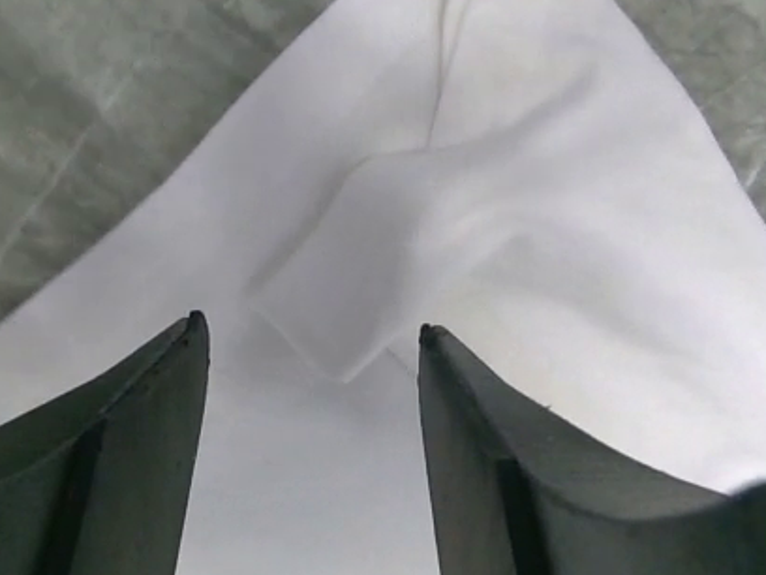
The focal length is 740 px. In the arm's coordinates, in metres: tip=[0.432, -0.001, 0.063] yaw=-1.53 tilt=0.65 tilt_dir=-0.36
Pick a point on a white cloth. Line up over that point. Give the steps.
White cloth: at (470, 153)
Going straight down, the gripper lands at: (267, 264)
Gap right in the image ≈ 0.056 m
Gap up in the image ≈ 0.028 m
Image right, in the arm's axes = (cos(yaw), sin(yaw)) = (cos(-1.53), sin(-1.53)) = (0.041, -0.999)
Image up, in the arm's axes = (-sin(yaw), cos(yaw)) = (0.999, 0.041)
Move = gap right × image right + gap up × image up = 0.056 × (0.041, -0.999) + 0.028 × (0.999, 0.041) = (0.030, -0.055) m
New position = tip + move = (0.432, -0.001) + (0.030, -0.055) = (0.462, -0.056) m
Length of the move = √(0.030² + (-0.055)²) = 0.063 m
Lined up before the move (within 0.02 m)? 0.063 ≥ 0.02, so no
